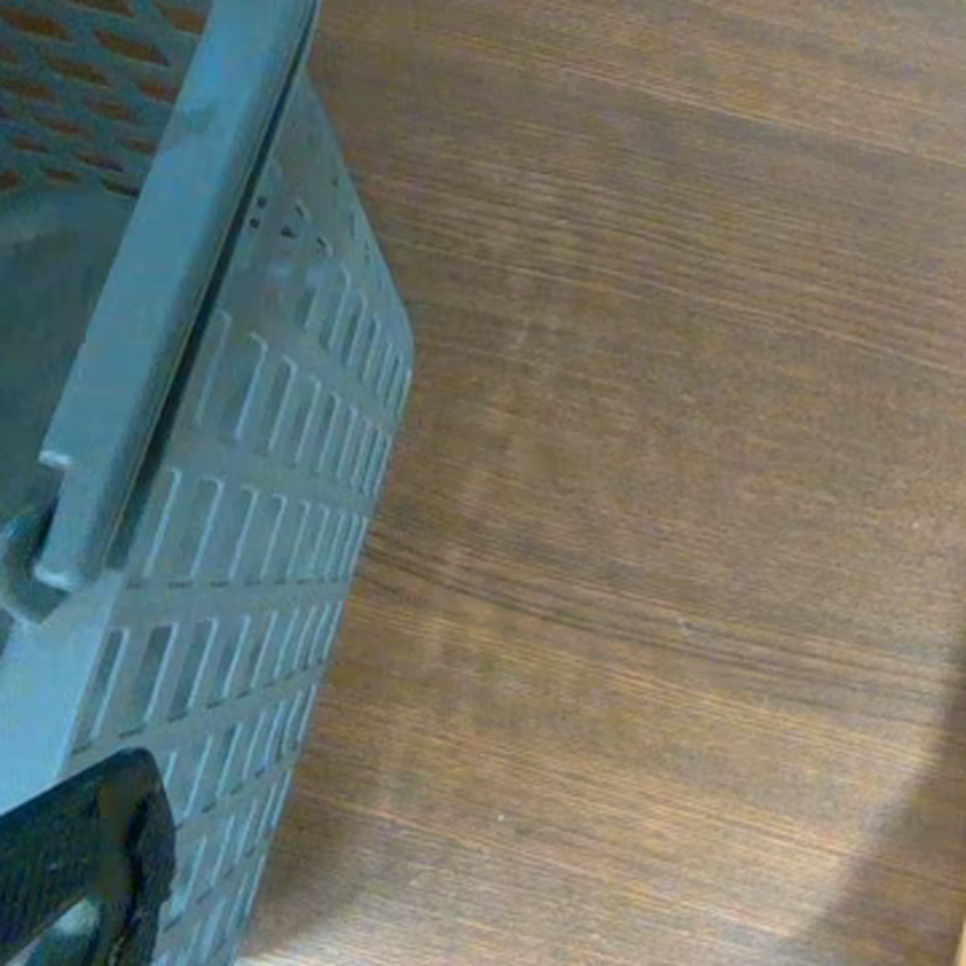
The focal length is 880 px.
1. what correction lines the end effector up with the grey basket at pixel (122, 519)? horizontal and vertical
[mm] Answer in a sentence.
You'd go 83 millimeters to the left and 1 millimeter up.
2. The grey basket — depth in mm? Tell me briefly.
Estimated at 150 millimeters.
